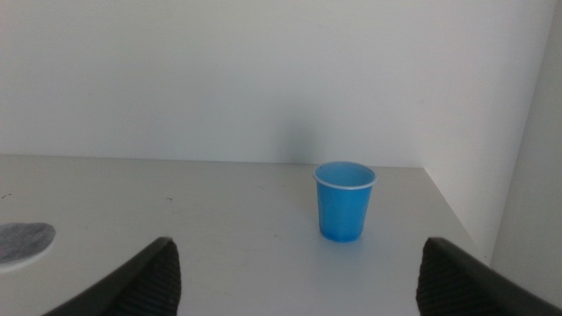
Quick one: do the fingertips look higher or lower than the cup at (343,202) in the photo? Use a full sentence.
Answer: In the photo, the fingertips appear lower than the cup at (343,202).
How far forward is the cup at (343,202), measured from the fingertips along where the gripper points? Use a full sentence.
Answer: In the pointing direction, the distance still to close between the jaws and the cup at (343,202) is 28.5 cm.
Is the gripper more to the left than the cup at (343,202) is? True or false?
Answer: True.
